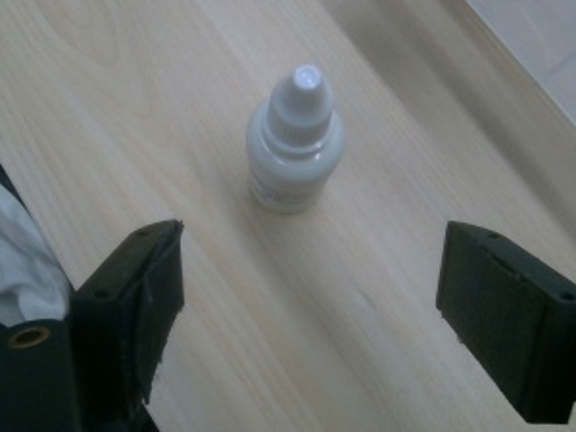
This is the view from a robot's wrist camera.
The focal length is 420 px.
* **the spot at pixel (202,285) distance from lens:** 7 inches
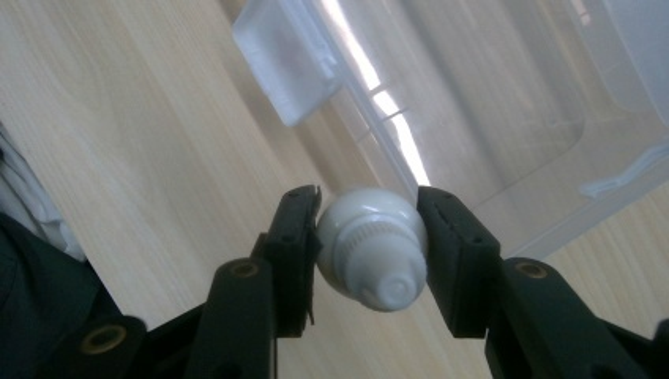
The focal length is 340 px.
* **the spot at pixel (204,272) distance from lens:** 10 inches
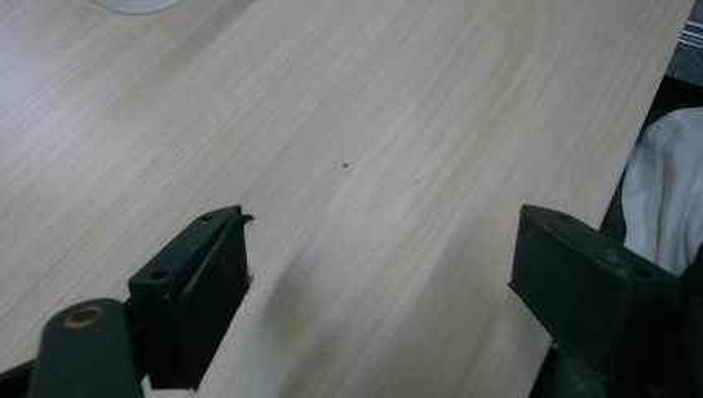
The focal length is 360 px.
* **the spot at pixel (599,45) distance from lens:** 6 inches
